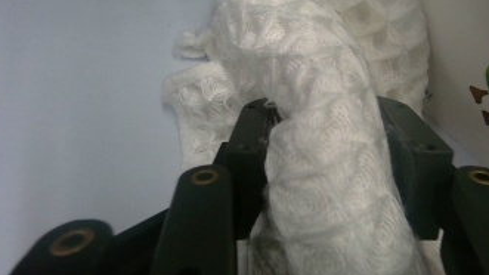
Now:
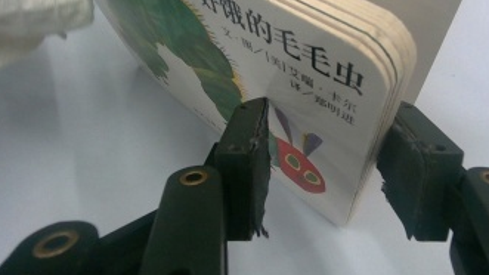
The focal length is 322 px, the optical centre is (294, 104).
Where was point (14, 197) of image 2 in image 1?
[119, 136]
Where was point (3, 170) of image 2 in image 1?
[103, 95]
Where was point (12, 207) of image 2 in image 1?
[118, 150]
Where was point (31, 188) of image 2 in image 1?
[142, 128]
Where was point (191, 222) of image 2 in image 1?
on the gripper
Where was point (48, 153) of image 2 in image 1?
[161, 81]
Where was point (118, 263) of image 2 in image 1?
on the gripper
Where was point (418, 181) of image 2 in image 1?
on the gripper
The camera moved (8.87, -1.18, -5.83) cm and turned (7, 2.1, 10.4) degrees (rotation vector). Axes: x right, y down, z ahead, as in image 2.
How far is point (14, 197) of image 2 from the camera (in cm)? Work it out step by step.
In image 1: (119, 136)
Lens distortion: small
Without the rotation = (119, 136) rotated by (-7, -2.1, -10.4) degrees = (111, 211)
Shift in x = 111 - 14 = 97 px
Pixels from centre = 111 - 294 = -183 px
Depth = (focal length * move right - pixels from centre * move ahead) / shift = (322 * 8.87 - (-183) * (-5.83)) / 97 = (2856.14 - 1066.89) / 97 = 1789.25 / 97 = 18.4 cm
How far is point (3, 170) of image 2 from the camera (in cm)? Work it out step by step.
In image 1: (103, 95)
Lens distortion: small
Without the rotation = (103, 95) rotated by (-7, -2.1, -10.4) degrees = (90, 171)
Shift in x = 90 - 3 = 87 px
Pixels from centre = 90 - 294 = -204 px
Depth = (focal length * move right - pixels from centre * move ahead) / shift = (322 * 8.87 - (-204) * (-5.83)) / 87 = (2856.14 - 1189.32) / 87 = 1666.82 / 87 = 19.2 cm
